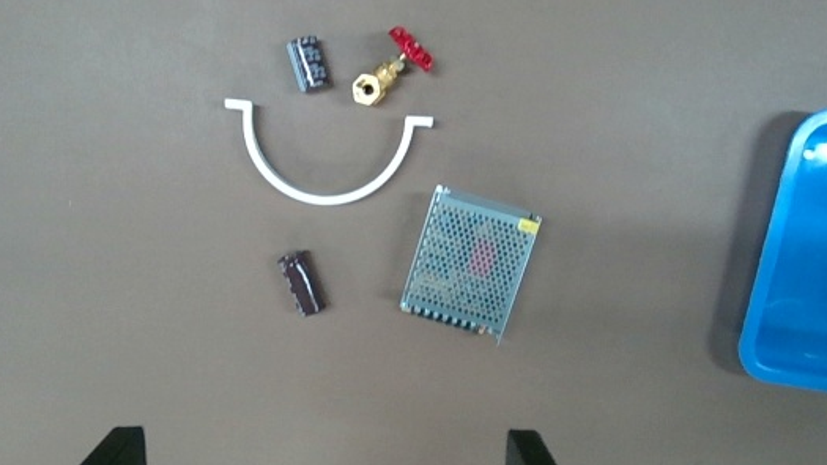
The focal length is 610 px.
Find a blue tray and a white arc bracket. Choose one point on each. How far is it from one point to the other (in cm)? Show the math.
Blue tray: at (802, 336), depth ≈ 60.8 cm
White arc bracket: at (413, 122), depth ≈ 57.4 cm
Offset across the image ≈ 44.6 cm
Depth offset = 60.8 - 57.4 = 3.4 cm
Total distance = √(offset across the image² + depth offset²) = √(44.6² + 3.4²) = 44.7 cm
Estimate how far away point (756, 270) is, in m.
0.576
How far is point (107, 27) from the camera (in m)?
0.594
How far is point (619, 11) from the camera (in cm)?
57.2
